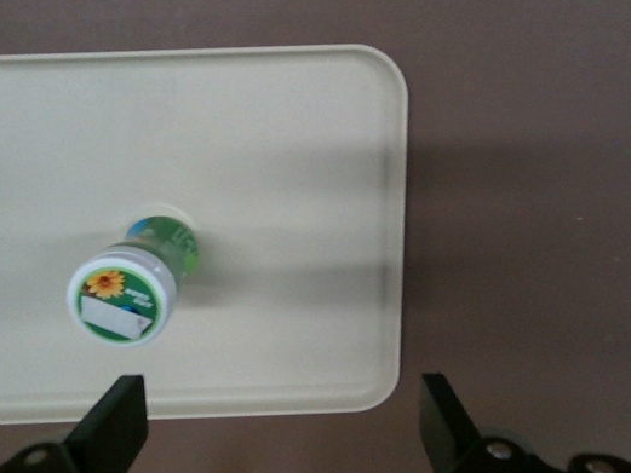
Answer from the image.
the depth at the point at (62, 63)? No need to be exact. 29 centimetres
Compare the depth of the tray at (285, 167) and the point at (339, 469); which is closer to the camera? the tray at (285, 167)
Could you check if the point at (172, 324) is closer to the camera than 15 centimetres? no
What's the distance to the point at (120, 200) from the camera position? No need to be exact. 32 centimetres
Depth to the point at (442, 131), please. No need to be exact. 31 centimetres
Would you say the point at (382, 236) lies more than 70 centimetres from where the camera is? no
